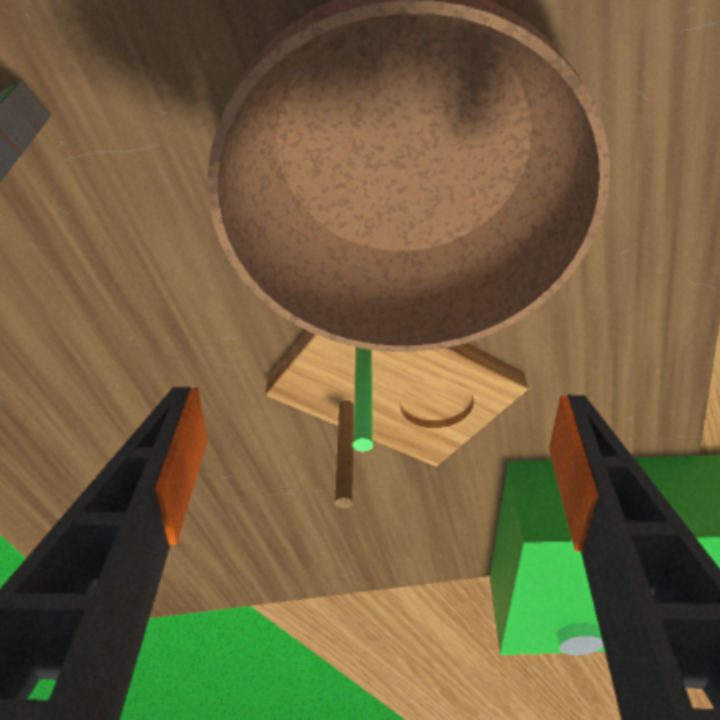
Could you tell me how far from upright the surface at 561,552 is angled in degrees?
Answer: approximately 90°
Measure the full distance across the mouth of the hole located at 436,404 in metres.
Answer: approximately 0.03 m
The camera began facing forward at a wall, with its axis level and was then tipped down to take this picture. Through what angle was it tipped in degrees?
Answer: approximately 45°
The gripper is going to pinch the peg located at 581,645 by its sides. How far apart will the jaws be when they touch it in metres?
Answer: approximately 0.02 m
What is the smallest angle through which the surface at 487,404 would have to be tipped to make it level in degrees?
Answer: approximately 0°
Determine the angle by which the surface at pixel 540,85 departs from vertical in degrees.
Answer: approximately 34°
